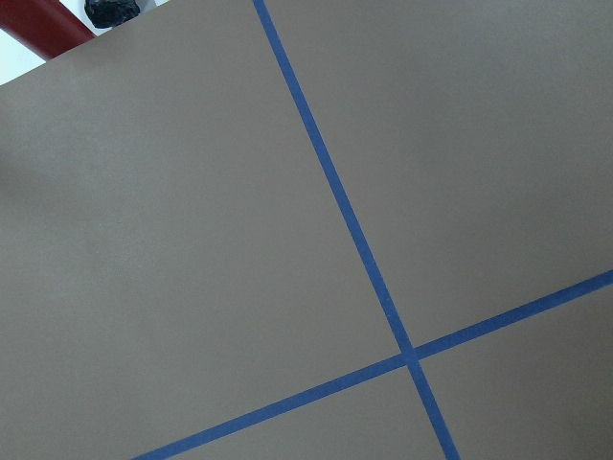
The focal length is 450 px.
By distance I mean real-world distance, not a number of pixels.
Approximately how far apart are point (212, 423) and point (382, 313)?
172mm

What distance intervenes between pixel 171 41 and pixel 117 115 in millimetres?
91

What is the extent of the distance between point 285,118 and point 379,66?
0.316 ft

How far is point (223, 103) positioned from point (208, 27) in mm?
82

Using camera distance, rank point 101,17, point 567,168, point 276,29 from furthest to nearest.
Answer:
1. point 101,17
2. point 276,29
3. point 567,168

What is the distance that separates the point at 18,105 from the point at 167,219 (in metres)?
0.210

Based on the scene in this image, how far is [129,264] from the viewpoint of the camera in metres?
0.412

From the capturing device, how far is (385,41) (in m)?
0.404

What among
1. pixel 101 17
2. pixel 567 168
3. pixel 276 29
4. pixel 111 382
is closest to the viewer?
pixel 567 168

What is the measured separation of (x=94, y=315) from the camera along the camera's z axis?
410mm

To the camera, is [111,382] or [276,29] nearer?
[111,382]

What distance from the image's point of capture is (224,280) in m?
0.395

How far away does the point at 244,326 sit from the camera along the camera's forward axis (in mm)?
386

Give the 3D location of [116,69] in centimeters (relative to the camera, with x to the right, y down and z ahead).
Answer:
(-19.0, -16.3, 44.5)

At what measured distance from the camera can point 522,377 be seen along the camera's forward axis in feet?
1.135

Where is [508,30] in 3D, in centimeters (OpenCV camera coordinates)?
(17.5, -17.7, 38.8)

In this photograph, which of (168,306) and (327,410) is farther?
(168,306)

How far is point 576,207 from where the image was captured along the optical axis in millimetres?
357

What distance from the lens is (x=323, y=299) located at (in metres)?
0.379

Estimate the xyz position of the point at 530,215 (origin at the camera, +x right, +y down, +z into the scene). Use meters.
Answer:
(0.181, -0.014, 0.362)

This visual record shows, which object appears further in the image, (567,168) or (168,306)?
(168,306)

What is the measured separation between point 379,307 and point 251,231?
0.130 metres

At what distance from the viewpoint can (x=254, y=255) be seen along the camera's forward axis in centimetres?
39.4
